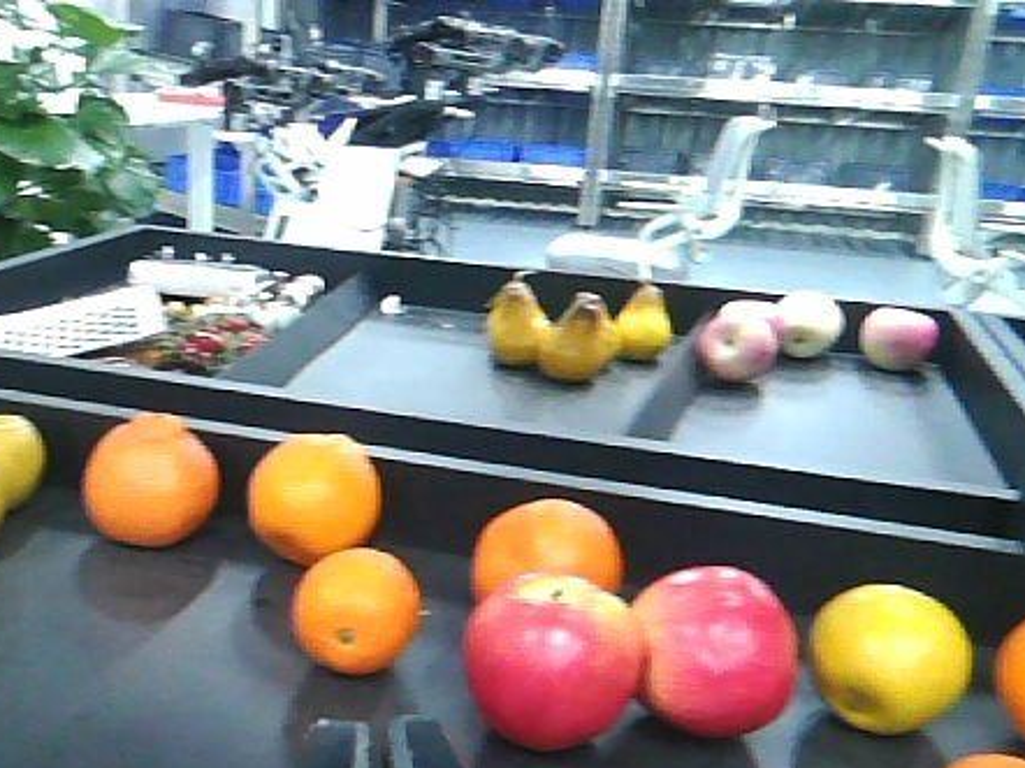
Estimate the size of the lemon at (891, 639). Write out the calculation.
Physical size ≈ 8.4 cm
Edge pixels: (891, 585), (891, 734)
Size in pixels = 734 - 585 = 149 px
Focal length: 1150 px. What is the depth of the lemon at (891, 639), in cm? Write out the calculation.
Depth = focal length × physical size / size in pixels = 1150 × 8.4 / 149 = 64.8 cm
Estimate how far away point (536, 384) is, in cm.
133.1
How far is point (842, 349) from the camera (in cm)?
152.2
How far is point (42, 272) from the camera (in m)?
1.51
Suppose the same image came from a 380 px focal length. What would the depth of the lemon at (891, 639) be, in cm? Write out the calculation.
Depth = focal length × physical size / size in pixels = 380 × 8.4 / 149 = 21.4 cm
